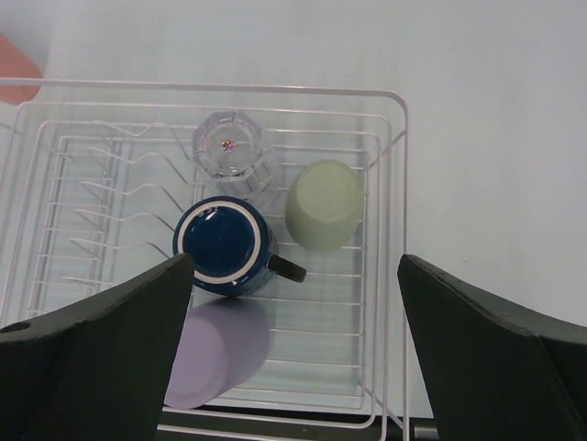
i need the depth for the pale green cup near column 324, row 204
28.4 centimetres

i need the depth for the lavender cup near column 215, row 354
23.9 centimetres

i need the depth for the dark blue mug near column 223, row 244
30.2 centimetres

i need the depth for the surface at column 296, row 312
39.1 centimetres

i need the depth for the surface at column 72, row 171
43.3 centimetres

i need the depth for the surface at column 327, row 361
38.0 centimetres

